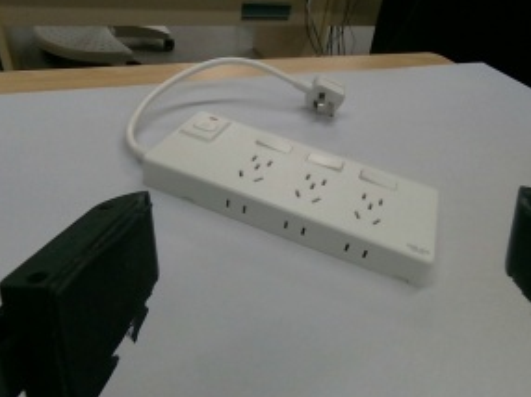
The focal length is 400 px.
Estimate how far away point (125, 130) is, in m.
0.354
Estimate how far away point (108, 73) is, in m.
0.478
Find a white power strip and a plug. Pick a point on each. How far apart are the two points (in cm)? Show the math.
White power strip: pixel (342, 206), depth ≈ 28.2 cm
Plug: pixel (325, 93), depth ≈ 41.7 cm
Offset across the image ≈ 10.9 cm
Depth offset = 41.7 - 28.2 = 13.5 cm
Total distance = sqrt(offset across the image^2 + depth offset^2) = sqrt(10.9^2 + 13.5^2) = 17.4 cm
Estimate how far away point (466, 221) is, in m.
0.335
